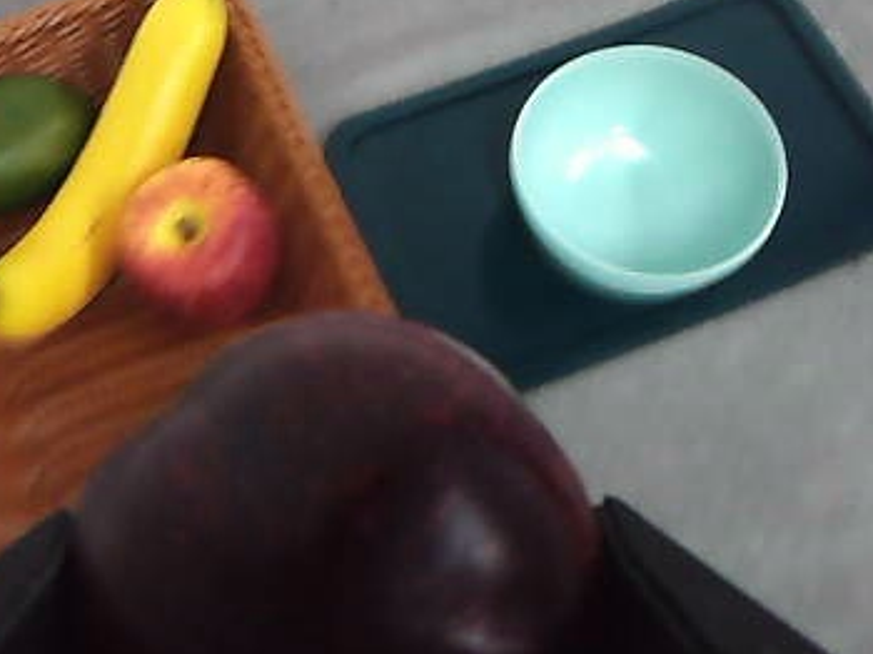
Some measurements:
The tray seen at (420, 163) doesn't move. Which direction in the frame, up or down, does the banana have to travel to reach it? up
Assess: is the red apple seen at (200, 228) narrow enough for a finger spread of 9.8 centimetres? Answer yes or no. yes
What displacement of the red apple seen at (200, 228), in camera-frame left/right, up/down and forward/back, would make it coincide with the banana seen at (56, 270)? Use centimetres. left 6.3 centimetres; down 1.8 centimetres; forward 0.9 centimetres
